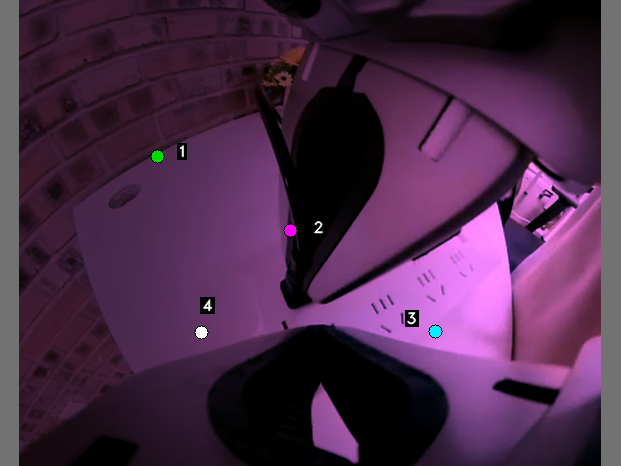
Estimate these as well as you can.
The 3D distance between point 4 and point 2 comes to 111 mm.
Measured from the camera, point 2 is 102 mm away.
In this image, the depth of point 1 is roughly 313 mm.
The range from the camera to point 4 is 129 mm.
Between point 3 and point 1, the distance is 500 mm.
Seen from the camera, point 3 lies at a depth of 133 mm.
